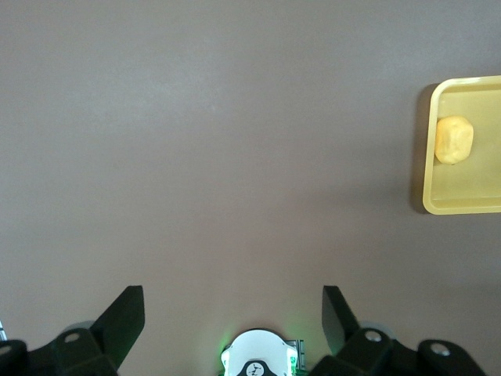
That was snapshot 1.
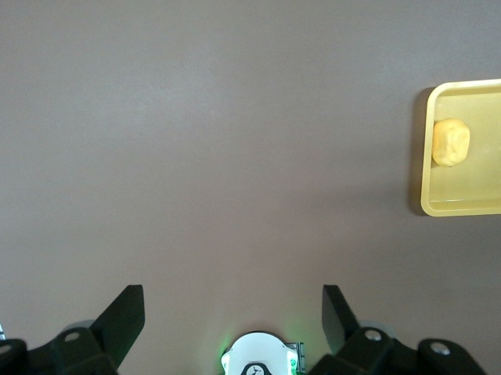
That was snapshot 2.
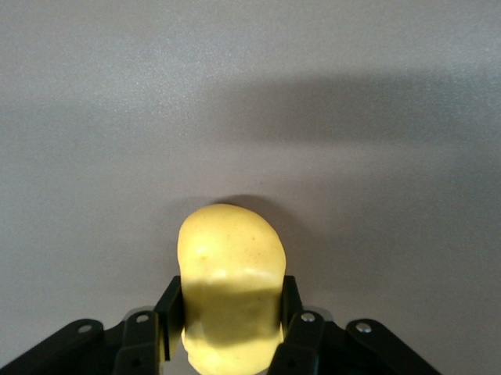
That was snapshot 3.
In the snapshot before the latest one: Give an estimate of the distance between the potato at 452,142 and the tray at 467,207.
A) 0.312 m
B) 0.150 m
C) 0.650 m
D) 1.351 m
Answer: B
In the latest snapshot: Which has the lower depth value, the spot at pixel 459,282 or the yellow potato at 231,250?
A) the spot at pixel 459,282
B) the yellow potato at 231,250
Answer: B
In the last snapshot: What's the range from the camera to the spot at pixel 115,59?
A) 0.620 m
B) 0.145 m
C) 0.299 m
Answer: B
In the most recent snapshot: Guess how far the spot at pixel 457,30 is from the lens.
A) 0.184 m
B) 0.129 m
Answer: B
